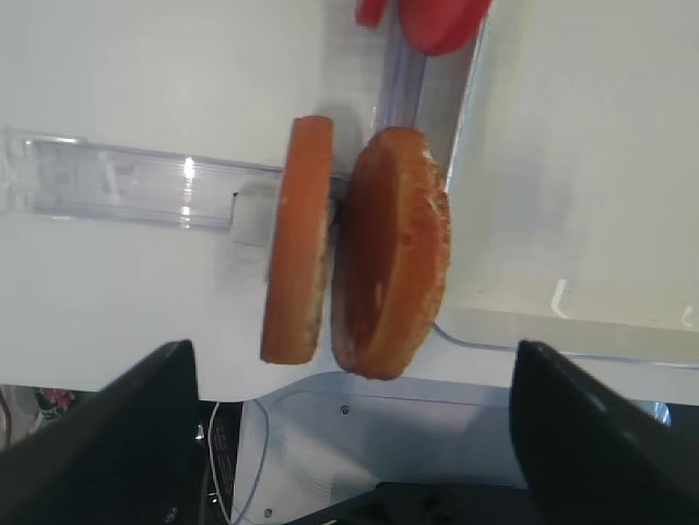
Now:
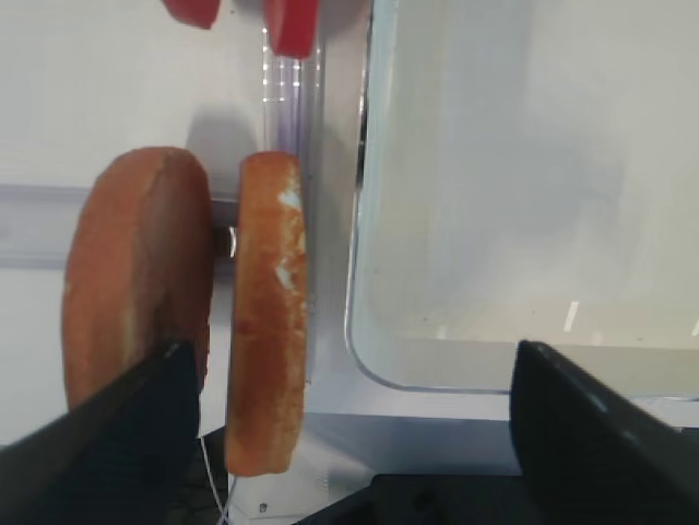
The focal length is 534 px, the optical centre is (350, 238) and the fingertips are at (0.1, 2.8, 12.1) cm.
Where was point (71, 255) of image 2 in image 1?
[285, 179]
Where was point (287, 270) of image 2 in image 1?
[435, 202]
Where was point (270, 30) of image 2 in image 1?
[413, 35]
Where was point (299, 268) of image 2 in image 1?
[443, 201]
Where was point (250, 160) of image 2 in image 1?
[389, 130]
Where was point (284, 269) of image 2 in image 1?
[432, 201]
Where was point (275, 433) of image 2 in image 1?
[415, 325]
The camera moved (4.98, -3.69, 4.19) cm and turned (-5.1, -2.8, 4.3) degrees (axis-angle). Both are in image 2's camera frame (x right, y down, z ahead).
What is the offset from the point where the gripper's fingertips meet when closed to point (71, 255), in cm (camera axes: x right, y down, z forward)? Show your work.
In image 1: (285, 179)
Lens distortion: small
Without the rotation = (285, 179) rotated by (5.1, 2.8, -4.3) degrees = (305, 135)
Parallax in x = 305 - 71 = 234 px
Pixels from centre = 305 - 350 = -45 px
Depth = (focal length * move right - pixels from centre * move ahead) / parallax = (534 * 4.98 - (-45) * 4.19) / 234 = (2659.32 - (-188.55)) / 234 = 2847.87 / 234 = 12.2 cm
Right of the camera = (x - centre x) * depth / focal length = (71 - 350) * 12.2 / 534 = -6.4 cm
Down from the camera = (y - centre y) * depth / focal length = (255 - 238) * 12.2 / 534 = 0.4 cm
From the fingertips = (right, down, depth) - fingertips = (-6.4, 0.4, 12.2) - (0.1, 2.8, 12.1) = (-6.5, -2.4, 0.1) cm
Is that point where the fingertips would close? no
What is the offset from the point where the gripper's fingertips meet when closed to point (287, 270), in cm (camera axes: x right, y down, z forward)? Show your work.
In image 1: (435, 202)
Lens distortion: small
Without the rotation = (435, 202) rotated by (5.1, 2.8, -4.3) degrees = (458, 146)
Parallax in x = 458 - 287 = 171 px
Pixels from centre = 458 - 350 = 108 px
Depth = (focal length * move right - pixels from centre * move ahead) / parallax = (534 * 4.98 - 108 * 4.19) / 171 = (2659.32 - 452.52) / 171 = 2206.8 / 171 = 12.9 cm
Right of the camera = (x - centre x) * depth / focal length = (287 - 350) * 12.9 / 534 = -1.5 cm
Down from the camera = (y - centre y) * depth / focal length = (270 - 238) * 12.9 / 534 = 0.8 cm
From the fingertips = (right, down, depth) - fingertips = (-1.5, 0.8, 12.9) - (0.1, 2.8, 12.1) = (-1.6, -2.0, 0.8) cm
Is that point where the fingertips would close? maybe
